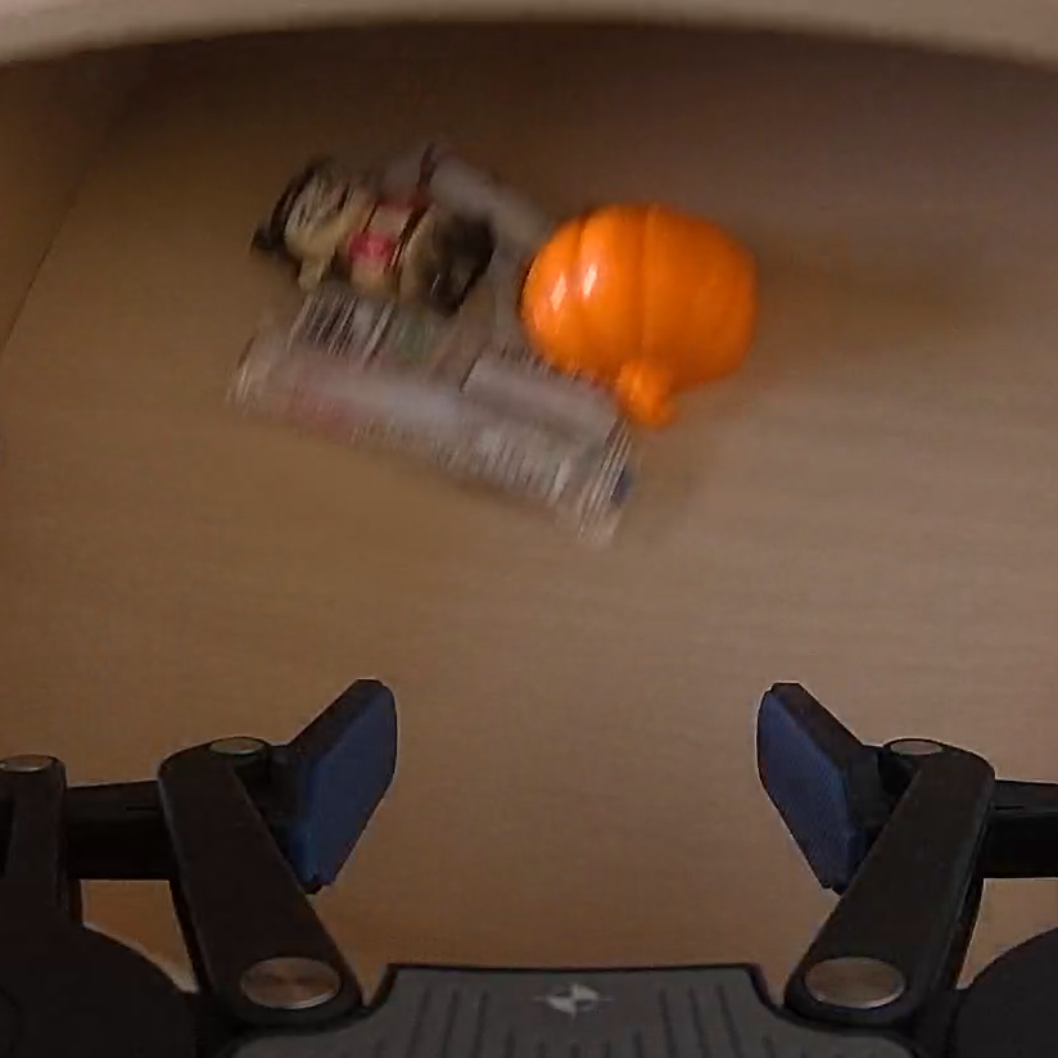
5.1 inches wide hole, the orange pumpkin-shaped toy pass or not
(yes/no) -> Yes
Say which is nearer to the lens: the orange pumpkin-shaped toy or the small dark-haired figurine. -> orange pumpkin-shaped toy
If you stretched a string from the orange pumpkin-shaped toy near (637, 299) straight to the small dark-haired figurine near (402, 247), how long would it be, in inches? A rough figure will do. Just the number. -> 3
